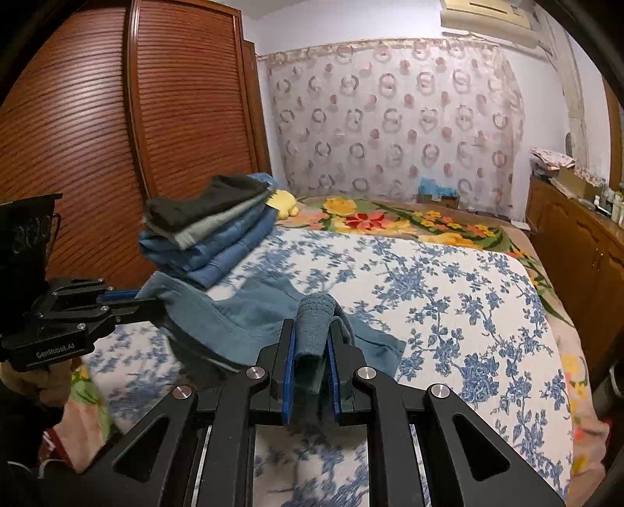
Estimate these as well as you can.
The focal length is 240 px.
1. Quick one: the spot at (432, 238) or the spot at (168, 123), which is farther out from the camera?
spot at (432, 238)
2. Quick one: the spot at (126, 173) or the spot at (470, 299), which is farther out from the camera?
spot at (126, 173)
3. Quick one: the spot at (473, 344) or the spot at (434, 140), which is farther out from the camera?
spot at (434, 140)
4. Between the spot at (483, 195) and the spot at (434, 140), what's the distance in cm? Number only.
61.5
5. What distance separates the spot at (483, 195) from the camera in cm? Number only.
160.6
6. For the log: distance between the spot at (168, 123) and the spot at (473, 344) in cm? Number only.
109.7
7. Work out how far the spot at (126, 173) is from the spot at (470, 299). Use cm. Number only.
96.8
